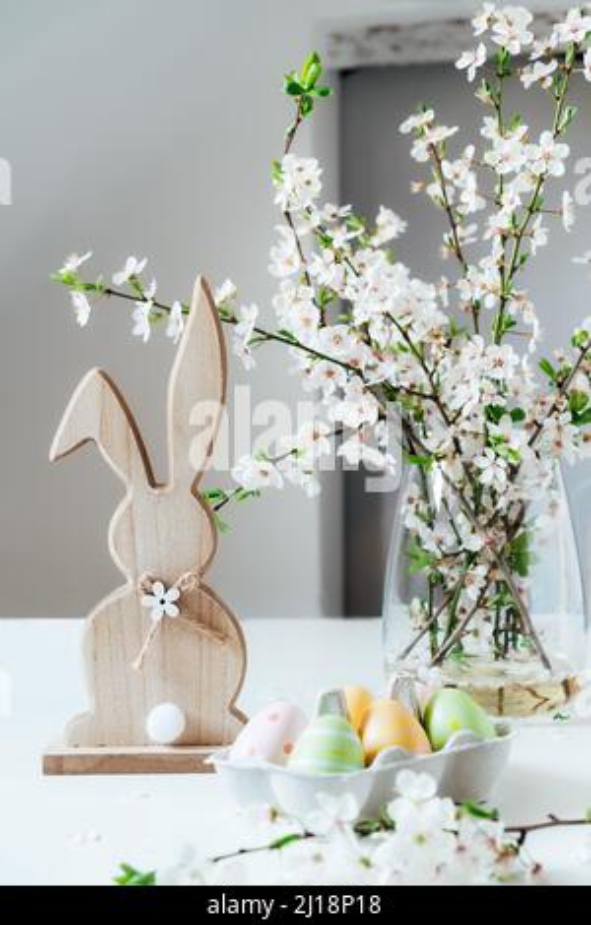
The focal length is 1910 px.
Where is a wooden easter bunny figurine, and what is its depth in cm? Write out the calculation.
Pixel: (164, 589)
Edge pixels: (148, 770), (199, 278)
Size in pixels = sqrt((199 - 148)^2 + (770 - 278)^2) = 495 px
Physical size ≈ 31.6 cm
Depth = focal length * physical size / size in pixels = 1910 * 31.6 / 495 = 121.9 cm
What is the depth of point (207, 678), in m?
1.22
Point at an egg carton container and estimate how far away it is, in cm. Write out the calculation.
Pixel: (373, 782)
Edge pixels: (227, 786), (507, 758)
Size in pixels = sqrt((507 - 227)^2 + (786 - 758)^2) = 281 px
Physical size ≈ 15.6 cm
Depth = focal length * physical size / size in pixels = 1910 * 15.6 / 281 = 106.0 cm
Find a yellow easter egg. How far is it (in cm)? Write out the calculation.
Pixel: (393, 731)
Edge pixels: (363, 725), (428, 739)
Size in pixels = sqrt((428 - 363)^2 + (739 - 725)^2) = 66 px
Physical size ≈ 3.8 cm
Depth = focal length * physical size / size in pixels = 1910 * 3.8 / 66 = 110.0 cm
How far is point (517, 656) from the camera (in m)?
1.31
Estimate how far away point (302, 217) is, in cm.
126.7
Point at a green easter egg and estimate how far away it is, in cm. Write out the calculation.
Pixel: (328, 748)
Edge pixels: (290, 756), (359, 742)
Size in pixels = sqrt((359 - 290)^2 + (756 - 742)^2) = 70 px
Physical size ≈ 3.9 cm
Depth = focal length * physical size / size in pixels = 1910 * 3.9 / 70 = 106.4 cm
